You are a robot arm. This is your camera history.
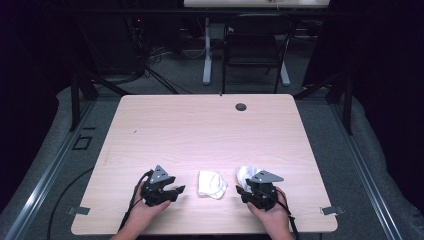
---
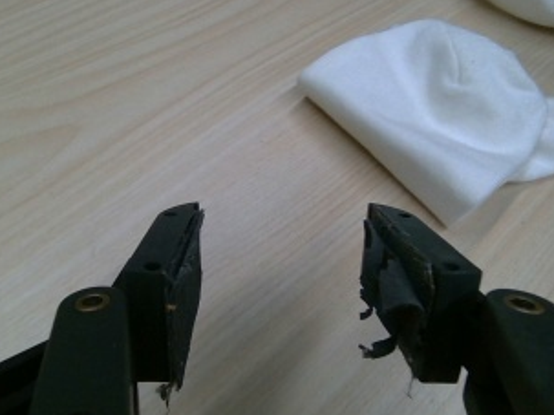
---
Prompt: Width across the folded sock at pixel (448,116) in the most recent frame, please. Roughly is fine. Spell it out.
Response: Nine centimetres.

